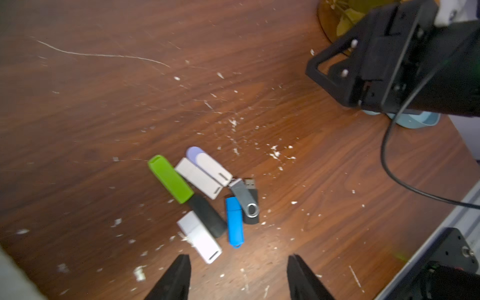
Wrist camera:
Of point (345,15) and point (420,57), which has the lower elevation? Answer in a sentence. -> It's point (345,15).
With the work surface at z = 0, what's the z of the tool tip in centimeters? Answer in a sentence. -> The tips are 11.1 centimeters up.
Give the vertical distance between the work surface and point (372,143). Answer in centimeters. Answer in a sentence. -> It's 0.0 centimeters up.
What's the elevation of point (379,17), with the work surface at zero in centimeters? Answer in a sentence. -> It's 13.2 centimeters up.
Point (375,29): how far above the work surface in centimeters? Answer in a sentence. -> It's 12.9 centimeters up.
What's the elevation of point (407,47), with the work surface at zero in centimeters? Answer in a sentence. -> It's 14.0 centimeters up.
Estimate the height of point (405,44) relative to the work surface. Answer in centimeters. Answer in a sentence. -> Its height is 14.3 centimeters.
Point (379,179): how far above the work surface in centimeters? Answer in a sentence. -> It's 0.0 centimeters up.
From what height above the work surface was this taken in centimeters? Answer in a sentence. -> The camera is at 21.2 centimeters.
